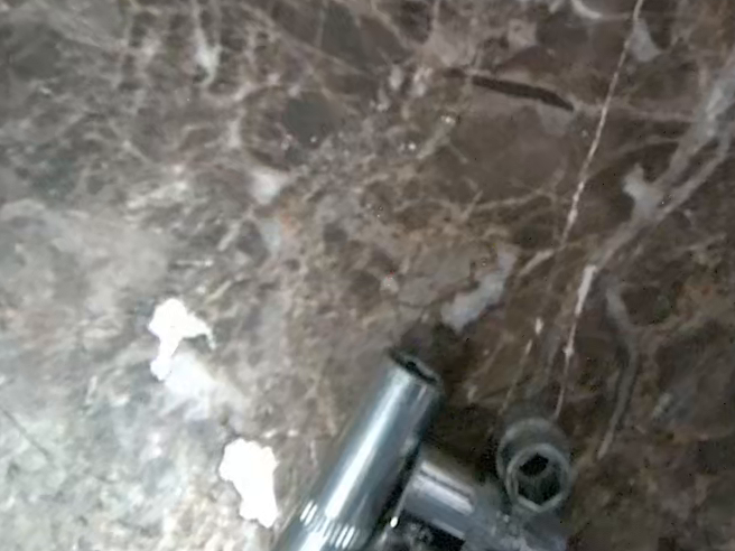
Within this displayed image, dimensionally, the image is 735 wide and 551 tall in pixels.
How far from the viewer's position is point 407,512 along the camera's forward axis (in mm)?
120

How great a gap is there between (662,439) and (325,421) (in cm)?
5.6

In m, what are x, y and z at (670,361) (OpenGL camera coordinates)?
(0.051, -0.014, -0.124)

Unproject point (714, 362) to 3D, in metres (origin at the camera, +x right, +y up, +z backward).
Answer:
(0.059, -0.014, -0.123)

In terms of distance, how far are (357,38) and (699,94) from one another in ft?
0.191

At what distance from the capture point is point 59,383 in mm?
133

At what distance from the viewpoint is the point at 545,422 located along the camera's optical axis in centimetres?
12.6

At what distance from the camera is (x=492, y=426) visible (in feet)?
0.420

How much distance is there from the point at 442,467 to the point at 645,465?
0.036m

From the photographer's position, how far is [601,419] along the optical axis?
0.126 meters

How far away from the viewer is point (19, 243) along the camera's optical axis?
0.431 ft

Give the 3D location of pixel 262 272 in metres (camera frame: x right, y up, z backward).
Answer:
(-0.015, 0.001, -0.128)

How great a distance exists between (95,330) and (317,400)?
0.117ft

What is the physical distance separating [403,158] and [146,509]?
6.5 cm

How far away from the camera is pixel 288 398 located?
0.428ft

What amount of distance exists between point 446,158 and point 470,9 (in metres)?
0.023

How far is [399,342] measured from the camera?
0.419ft

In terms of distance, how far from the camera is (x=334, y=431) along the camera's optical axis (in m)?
0.130
